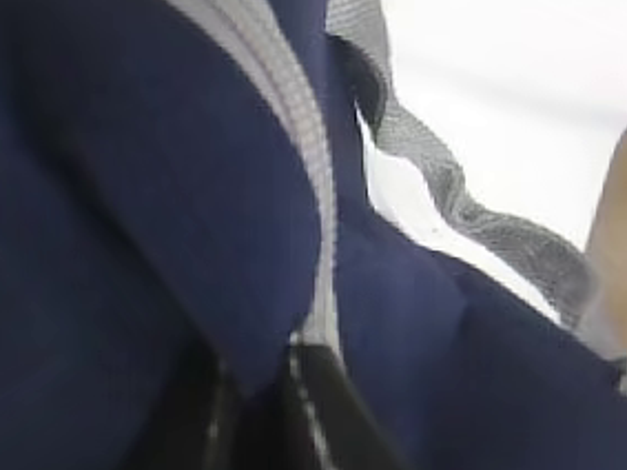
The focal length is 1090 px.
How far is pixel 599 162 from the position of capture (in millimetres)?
429

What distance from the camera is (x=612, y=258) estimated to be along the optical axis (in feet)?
4.340

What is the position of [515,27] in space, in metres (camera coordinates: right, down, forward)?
(0.079, -0.082, 0.430)

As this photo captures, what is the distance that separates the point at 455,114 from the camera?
1.348ft

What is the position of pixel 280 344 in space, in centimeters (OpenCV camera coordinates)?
(-0.3, 1.1, 10.9)

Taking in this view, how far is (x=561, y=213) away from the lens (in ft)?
1.370

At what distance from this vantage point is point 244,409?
0.103 m

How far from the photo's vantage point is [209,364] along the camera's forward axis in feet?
0.366

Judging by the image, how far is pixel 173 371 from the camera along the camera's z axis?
0.356ft

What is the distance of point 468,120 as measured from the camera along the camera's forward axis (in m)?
0.412

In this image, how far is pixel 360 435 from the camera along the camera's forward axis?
0.317 ft

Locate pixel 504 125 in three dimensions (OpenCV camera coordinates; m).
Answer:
(0.072, -0.042, 0.417)
